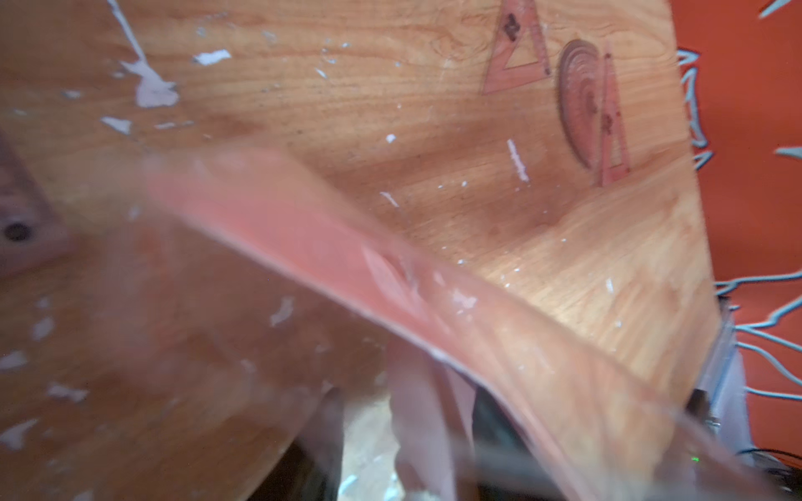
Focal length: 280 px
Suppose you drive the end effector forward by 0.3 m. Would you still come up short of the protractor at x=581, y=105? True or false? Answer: False
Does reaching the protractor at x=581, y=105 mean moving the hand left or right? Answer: Right!
